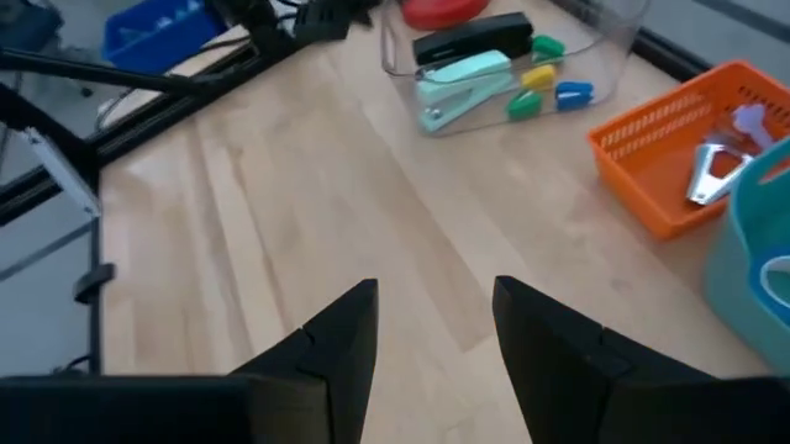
Question: If the gripper's lateral error is its position minus the black stapler @ (475, 36)'s, with leftward positive in the camera view, is that error negative or positive?
Answer: positive

Question: Looking from the camera, on which side of the silver stapler remover @ (709, 173) would you fail to find the mint-green stapler @ (463, 80), right or left?
Answer: right

Question: With y measured downward from the top of the image, whose center has the higher y number, the silver stapler remover @ (709, 173) or the mint-green stapler @ (463, 80)?
Answer: the silver stapler remover

Question: Seen from the reverse side of a transparent slide of this photo, which side of the silver stapler remover @ (709, 173) is the black stapler @ (475, 36) on: right or left?
Answer: right

Question: Suppose a haze effect is added that grows stronger toward the bottom of the picture; which of the mint-green stapler @ (463, 80) or the silver stapler remover @ (709, 173) looks hazier?
Answer: the silver stapler remover

